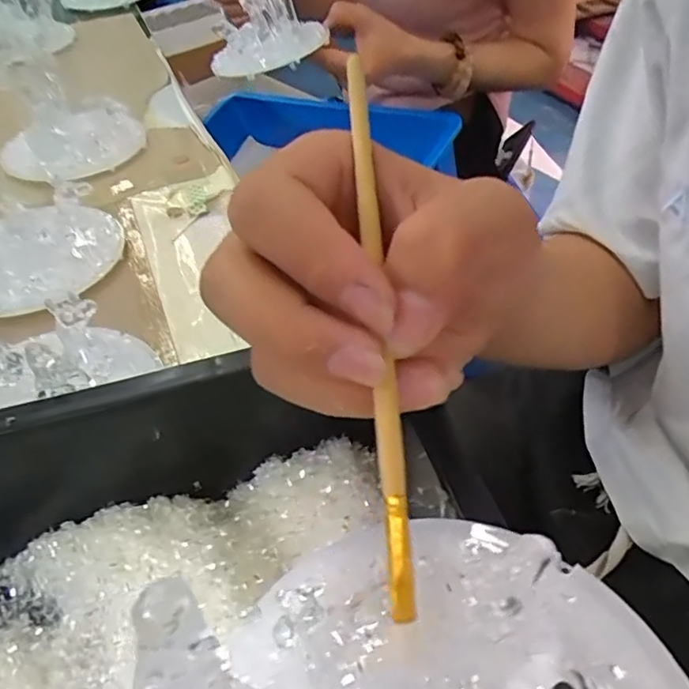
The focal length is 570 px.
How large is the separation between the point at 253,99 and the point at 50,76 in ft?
1.28

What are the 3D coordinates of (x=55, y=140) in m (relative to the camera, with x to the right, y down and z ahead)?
(-0.253, -0.179, 0.503)

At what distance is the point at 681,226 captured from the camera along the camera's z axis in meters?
0.28

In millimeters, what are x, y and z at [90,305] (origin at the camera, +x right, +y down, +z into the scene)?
(-149, -23, 336)

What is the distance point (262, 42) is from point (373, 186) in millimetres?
498

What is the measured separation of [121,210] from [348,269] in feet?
1.26

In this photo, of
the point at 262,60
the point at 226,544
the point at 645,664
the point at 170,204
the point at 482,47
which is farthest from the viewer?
the point at 482,47

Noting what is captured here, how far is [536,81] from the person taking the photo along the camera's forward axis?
29.88 inches

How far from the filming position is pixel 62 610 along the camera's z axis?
24.6 centimetres

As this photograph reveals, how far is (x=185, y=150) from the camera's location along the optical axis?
539 millimetres

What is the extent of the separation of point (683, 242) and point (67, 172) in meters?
0.49

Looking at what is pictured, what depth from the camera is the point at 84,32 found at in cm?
77.5

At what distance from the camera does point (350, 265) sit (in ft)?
0.46

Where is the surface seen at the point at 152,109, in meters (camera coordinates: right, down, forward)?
(-0.210, -0.257, 0.628)

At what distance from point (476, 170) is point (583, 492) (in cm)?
54.8

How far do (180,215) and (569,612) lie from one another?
40.8 cm

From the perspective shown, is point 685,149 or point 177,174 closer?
point 685,149

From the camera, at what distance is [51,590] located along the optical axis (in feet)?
0.82

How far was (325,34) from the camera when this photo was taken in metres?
0.60

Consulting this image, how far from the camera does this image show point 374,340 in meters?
0.14

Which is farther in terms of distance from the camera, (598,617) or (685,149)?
(685,149)

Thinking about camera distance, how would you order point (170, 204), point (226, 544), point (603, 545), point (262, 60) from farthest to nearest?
point (262, 60)
point (170, 204)
point (603, 545)
point (226, 544)

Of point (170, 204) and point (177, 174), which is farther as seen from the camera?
point (177, 174)
